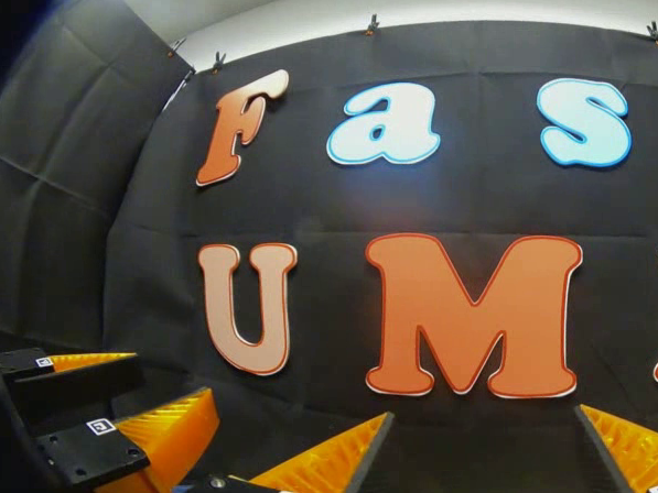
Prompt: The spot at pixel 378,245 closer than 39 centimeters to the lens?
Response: No.

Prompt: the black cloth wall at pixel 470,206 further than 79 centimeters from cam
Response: No.

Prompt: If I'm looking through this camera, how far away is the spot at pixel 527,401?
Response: Roughly 45.4 centimeters.

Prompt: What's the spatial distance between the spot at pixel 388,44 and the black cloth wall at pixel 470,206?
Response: Roughly 53.9 centimeters.

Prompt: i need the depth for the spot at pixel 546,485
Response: Roughly 42.2 centimeters.

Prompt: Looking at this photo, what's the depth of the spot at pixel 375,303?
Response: Roughly 58.1 centimeters.

